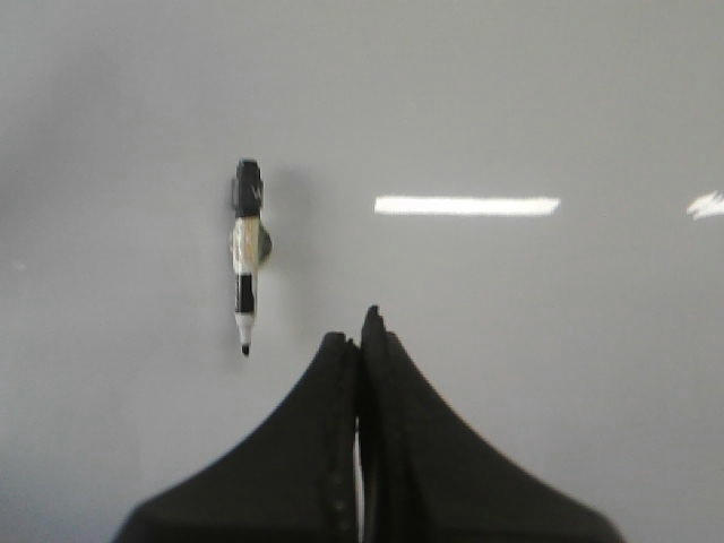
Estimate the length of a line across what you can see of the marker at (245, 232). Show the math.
True span ~ 13.3 cm
Opposite edges: (243, 354), (247, 160)
Span in the image = sqrt((247 - 243)**2 + (354 - 160)**2) = 194 px
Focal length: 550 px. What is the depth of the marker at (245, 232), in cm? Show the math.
Depth = focal length * true span / span in the image = 550 * 13.3 / 194 = 37.7 cm
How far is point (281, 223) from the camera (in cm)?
40.4
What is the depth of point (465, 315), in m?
0.41
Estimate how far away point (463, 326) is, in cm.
40.7
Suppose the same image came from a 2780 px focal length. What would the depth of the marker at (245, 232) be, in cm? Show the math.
Depth = focal length * true span / span in the image = 2780 * 13.3 / 194 = 190.6 cm
